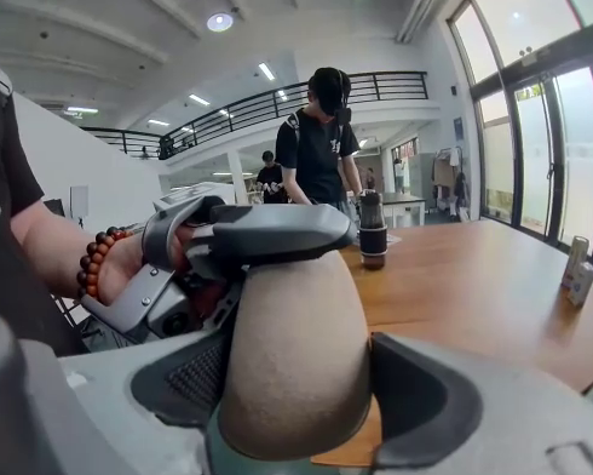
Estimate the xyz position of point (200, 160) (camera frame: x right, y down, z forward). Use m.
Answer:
(-2.672, -2.135, 4.560)

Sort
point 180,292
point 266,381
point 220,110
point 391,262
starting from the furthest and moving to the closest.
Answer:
point 220,110
point 391,262
point 180,292
point 266,381

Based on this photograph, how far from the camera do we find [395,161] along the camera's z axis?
4.810 metres

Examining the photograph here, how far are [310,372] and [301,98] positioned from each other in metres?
4.942

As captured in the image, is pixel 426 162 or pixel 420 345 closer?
pixel 420 345

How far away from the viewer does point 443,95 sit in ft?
8.682

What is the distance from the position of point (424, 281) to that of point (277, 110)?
4.751 metres

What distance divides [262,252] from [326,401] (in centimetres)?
7.2

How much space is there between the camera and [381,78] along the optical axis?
3.186 meters

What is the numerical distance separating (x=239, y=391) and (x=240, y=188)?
4974 millimetres

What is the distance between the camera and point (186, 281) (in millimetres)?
113

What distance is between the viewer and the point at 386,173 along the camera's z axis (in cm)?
514.8

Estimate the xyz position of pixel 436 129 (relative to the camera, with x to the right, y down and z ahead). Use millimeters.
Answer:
(3232, -2551, 3264)

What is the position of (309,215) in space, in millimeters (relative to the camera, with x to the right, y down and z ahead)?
(6, -11, 90)

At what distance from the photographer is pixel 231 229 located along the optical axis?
93 mm

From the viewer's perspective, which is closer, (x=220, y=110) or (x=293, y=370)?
(x=293, y=370)

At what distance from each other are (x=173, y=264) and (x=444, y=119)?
502.5 centimetres

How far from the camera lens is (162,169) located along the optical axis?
15.728ft

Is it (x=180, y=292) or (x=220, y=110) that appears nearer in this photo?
(x=180, y=292)

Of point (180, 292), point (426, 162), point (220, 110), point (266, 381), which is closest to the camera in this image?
point (266, 381)

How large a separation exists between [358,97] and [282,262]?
4.861m

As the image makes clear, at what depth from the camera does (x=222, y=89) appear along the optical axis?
3.961 metres

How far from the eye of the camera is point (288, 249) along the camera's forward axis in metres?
0.086
